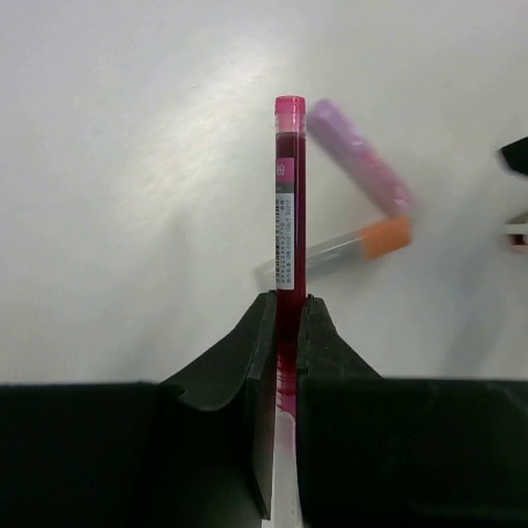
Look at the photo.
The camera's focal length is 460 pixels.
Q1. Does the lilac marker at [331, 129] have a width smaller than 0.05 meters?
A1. Yep.

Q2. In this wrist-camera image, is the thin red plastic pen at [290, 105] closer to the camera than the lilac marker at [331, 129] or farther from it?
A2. Closer.

